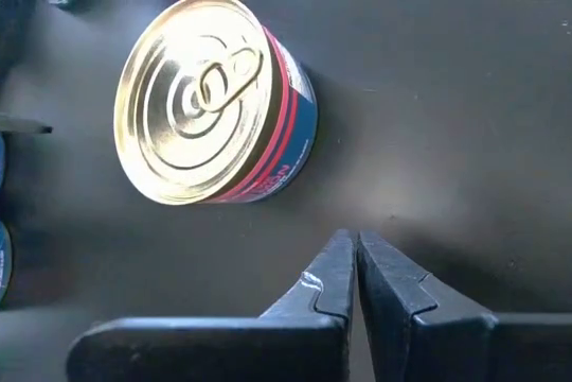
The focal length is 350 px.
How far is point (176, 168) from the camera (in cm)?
13.9
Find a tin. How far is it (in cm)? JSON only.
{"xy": [212, 101], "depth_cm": 13.3}
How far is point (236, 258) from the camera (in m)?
0.18
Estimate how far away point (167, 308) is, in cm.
19.4
